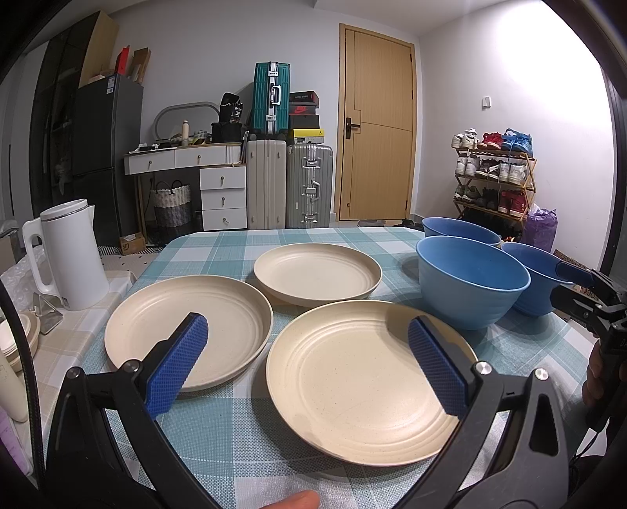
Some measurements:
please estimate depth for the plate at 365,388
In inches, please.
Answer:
7.2 in.
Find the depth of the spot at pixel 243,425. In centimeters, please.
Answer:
That's 14.6 cm.
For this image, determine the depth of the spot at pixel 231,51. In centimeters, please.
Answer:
It's roughly 175.9 cm from the lens.
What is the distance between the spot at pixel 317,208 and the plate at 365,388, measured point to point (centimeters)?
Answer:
They're about 181.3 cm apart.
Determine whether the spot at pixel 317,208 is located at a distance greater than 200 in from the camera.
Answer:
nope
